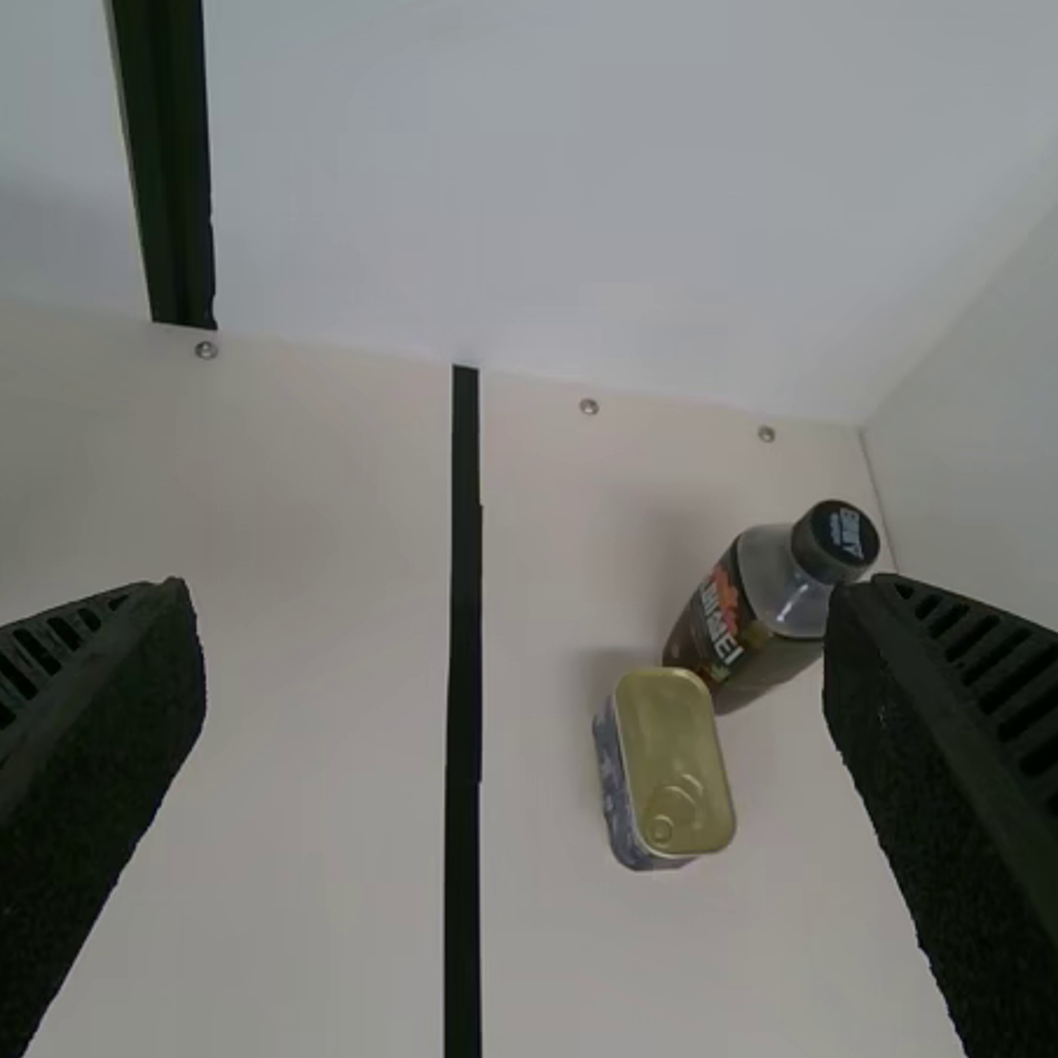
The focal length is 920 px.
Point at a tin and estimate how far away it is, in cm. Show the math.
Pixel: (672, 768)
Edges: (640, 671), (679, 866)
Size in the image = √((679 - 640)² + (866 - 671)²) = 199 px
Actual size ≈ 10.2 cm
Depth = focal length × actual size / size in the image = 920 × 10.2 / 199 = 47.2 cm
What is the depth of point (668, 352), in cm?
64.3
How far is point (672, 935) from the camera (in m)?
0.479
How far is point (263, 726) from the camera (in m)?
0.474
